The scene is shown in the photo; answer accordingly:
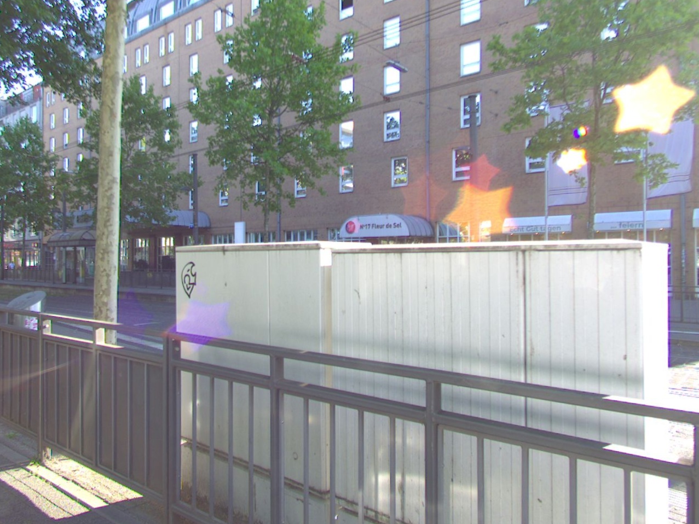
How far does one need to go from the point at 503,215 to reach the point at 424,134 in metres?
6.50

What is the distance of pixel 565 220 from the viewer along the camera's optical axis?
90.4 ft

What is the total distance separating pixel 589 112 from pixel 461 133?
679 inches

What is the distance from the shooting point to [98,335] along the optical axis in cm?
992

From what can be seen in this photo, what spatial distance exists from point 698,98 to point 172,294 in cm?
1340

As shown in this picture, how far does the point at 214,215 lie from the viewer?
42.6m

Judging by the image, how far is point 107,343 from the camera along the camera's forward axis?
9.13m

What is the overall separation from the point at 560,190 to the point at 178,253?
22613 mm

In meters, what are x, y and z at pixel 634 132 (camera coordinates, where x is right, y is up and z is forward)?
(6.79, 3.05, 14.24)

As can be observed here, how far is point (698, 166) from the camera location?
25.0 meters

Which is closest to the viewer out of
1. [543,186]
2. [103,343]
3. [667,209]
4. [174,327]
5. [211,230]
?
[103,343]

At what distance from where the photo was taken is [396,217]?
97.7 ft

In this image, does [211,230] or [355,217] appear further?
[211,230]

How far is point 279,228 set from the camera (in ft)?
126

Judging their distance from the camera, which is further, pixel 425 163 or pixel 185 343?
pixel 425 163

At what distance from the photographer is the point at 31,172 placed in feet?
117

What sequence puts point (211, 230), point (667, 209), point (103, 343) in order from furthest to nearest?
point (211, 230) > point (667, 209) > point (103, 343)

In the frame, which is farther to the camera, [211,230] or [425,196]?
[211,230]

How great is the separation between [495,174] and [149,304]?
18638mm

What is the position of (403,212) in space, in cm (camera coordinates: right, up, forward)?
(307, 284, 3275)

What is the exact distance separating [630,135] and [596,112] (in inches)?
86.5

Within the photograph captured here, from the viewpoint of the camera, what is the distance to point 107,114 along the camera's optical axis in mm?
3975

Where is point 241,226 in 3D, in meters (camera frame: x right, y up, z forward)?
(-8.20, 2.58, 40.50)
